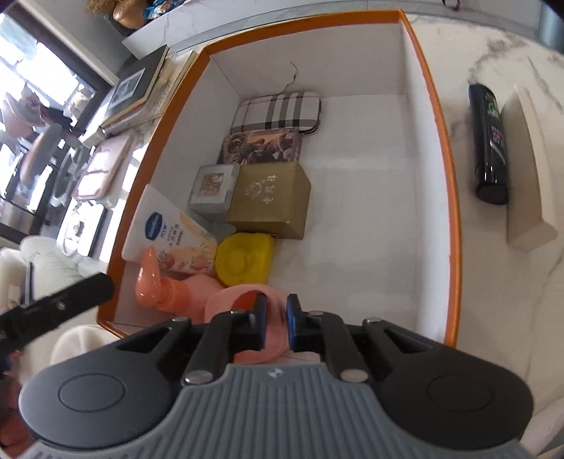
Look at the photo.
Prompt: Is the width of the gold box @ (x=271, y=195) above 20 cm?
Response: no

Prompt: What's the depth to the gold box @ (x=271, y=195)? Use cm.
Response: About 21.0 cm from the camera.

